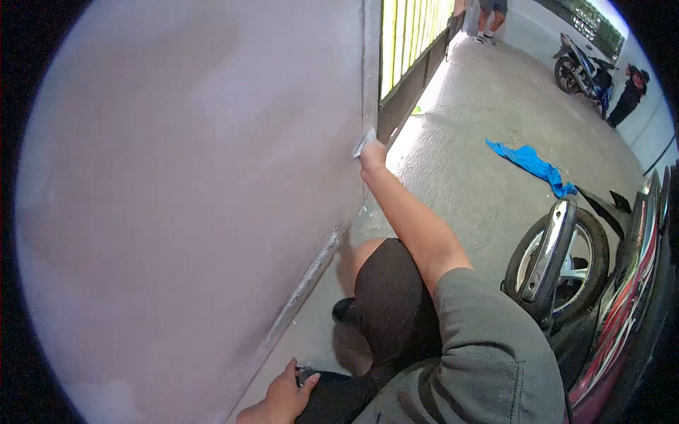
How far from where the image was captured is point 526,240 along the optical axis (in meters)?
0.72

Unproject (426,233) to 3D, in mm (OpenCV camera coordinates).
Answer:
(133, 32, 366)

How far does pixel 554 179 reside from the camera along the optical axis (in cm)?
87.2

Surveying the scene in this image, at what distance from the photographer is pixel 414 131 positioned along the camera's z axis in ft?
3.42

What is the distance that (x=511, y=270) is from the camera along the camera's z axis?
0.71 meters

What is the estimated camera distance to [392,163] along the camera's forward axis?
0.98 metres

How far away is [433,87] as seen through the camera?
46.70 inches

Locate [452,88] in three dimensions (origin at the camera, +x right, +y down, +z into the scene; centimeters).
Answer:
(71.5, -88.7, 122.6)

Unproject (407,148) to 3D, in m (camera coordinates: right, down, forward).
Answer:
(0.280, -0.326, 1.014)

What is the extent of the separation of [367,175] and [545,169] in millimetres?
1268

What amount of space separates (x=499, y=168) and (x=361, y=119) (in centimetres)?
89.8

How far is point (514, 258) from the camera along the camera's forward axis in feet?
2.40

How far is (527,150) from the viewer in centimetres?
100.1

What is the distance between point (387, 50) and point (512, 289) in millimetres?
942

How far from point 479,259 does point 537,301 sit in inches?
15.98

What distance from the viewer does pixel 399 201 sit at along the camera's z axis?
411 millimetres
